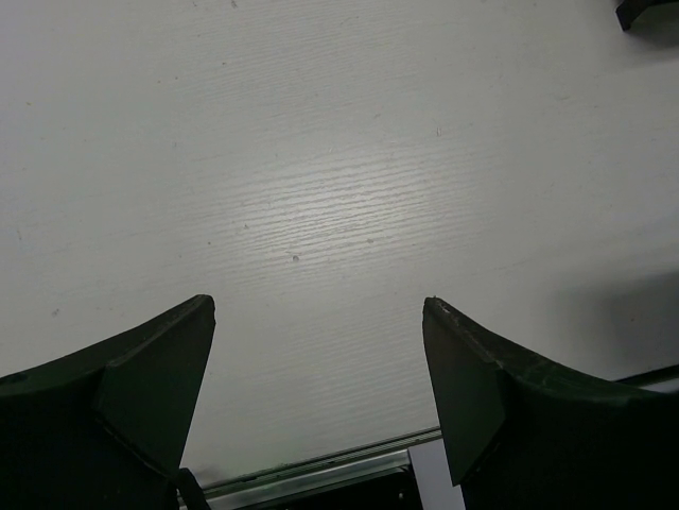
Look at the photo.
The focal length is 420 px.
**How far away does point x=396, y=411 sit from the point where this was shot? (Unit: cm)**
27.9

**What's the depth of point x=385, y=274 in this frame? (Unit: cm)**
29.4

**Distance of point x=208, y=413 from the lens? (Unit: cm)**
27.8

**Now find how far point x=385, y=274 is from point x=109, y=264. (Unit: cm)**
19.5

